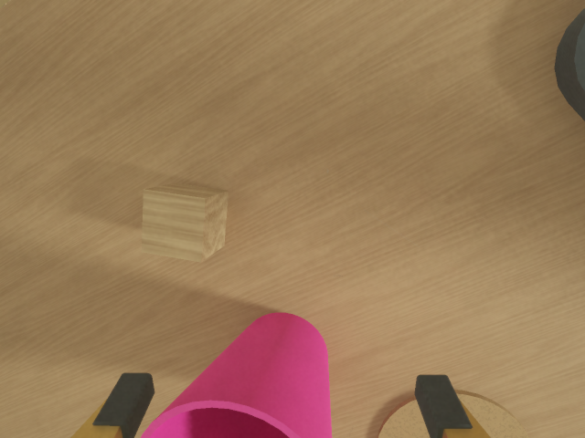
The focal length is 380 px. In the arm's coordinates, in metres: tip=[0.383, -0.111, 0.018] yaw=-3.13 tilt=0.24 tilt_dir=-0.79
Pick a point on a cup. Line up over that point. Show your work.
Cup: pixel (259, 386)
Where the gripper would land: (322, 268)
Offset right in the image ~ -0.015 m
Offset up in the image ~ -0.021 m
Image right, in the arm's axes = (cos(yaw), sin(yaw)) = (cos(-3.13), sin(-3.13)) = (-1.000, -0.012)
Image up, in the arm's axes = (-sin(yaw), cos(yaw)) = (0.012, -1.000)
Move = offset right * image right + offset up * image up = -0.015 * (-1.000, -0.012) + (-0.021) * (0.012, -1.000) = (0.015, 0.021) m
New position = tip + move = (0.383, -0.111) + (0.015, 0.021) = (0.398, -0.090) m
Length of the move = sqrt(0.015**2 + 0.021**2) = 0.026 m
Lined up before the move (within 0.02 m)? 0.026 >= 0.02, so no
